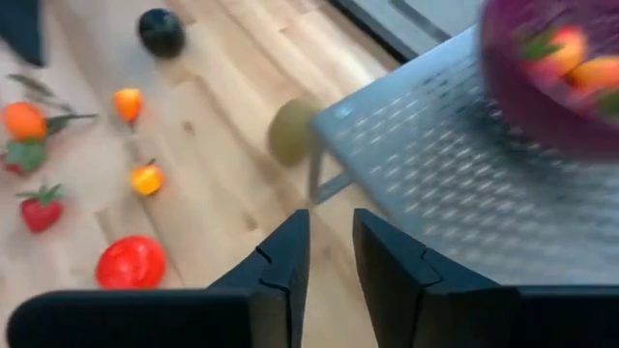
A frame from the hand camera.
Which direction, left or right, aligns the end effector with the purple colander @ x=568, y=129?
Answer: Right
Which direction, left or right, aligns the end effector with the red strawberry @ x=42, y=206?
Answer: Left
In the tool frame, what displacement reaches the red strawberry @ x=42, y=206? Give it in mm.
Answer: Left 265 mm, down 80 mm, forward 172 mm
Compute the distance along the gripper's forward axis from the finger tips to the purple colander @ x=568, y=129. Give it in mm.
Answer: About 45 mm
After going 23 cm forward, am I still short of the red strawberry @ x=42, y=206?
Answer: No
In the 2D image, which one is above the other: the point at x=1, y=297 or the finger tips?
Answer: The finger tips
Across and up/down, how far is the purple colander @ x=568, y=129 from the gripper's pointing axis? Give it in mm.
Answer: Right 108 mm, up 24 mm
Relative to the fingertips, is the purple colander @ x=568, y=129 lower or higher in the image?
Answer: Higher
